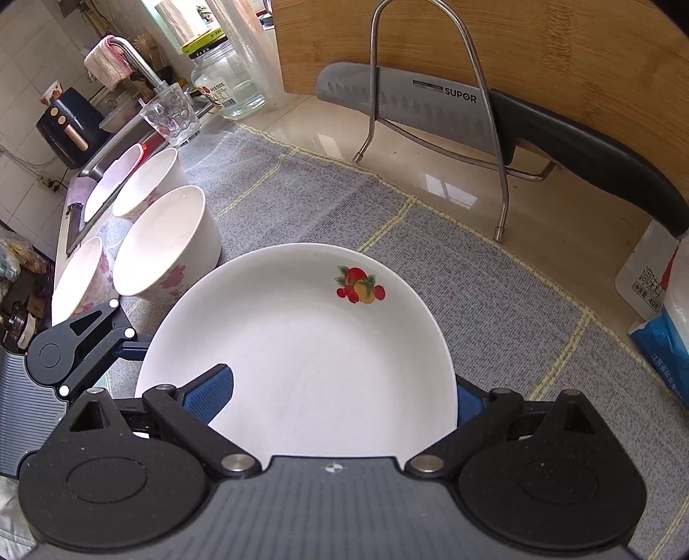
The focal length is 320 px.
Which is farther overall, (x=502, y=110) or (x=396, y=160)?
(x=396, y=160)

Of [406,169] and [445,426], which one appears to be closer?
[445,426]

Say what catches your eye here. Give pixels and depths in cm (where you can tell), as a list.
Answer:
- wire rack (442, 149)
- glass cup (172, 114)
- jar (228, 82): 37.0 cm
- plate (302, 358): 16.3 cm

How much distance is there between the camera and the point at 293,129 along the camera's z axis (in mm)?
350

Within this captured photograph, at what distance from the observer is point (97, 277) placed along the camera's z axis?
0.870 ft

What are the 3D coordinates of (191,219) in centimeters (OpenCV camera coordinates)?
(-13.4, -7.3, 27.6)

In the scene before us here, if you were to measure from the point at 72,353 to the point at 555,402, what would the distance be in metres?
0.251

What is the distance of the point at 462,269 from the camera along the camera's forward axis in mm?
195

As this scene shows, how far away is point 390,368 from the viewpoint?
5.48 inches

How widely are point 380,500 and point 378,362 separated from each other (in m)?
0.099

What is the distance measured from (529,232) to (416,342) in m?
0.135

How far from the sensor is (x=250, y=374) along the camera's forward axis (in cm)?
16.3

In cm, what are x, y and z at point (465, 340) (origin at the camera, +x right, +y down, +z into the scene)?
(7.7, 2.6, 17.4)

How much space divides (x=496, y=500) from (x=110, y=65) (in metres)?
0.902

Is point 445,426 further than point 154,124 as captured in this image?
No

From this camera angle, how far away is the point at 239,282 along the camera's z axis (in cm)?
16.9

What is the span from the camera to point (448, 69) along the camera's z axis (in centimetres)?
15.4

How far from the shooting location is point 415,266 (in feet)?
0.682
